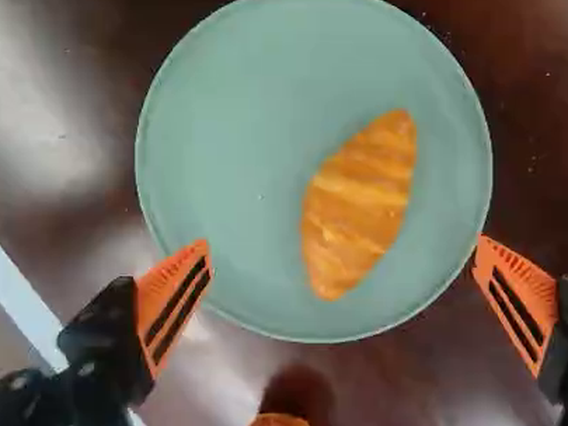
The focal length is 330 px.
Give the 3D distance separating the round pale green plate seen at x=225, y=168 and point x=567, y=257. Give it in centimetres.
25.9 cm
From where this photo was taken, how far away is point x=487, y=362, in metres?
0.251 m
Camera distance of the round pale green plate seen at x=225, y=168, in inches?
10.1 in
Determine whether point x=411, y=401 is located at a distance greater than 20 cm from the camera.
yes
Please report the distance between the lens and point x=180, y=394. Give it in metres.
0.332 m
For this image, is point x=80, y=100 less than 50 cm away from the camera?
yes
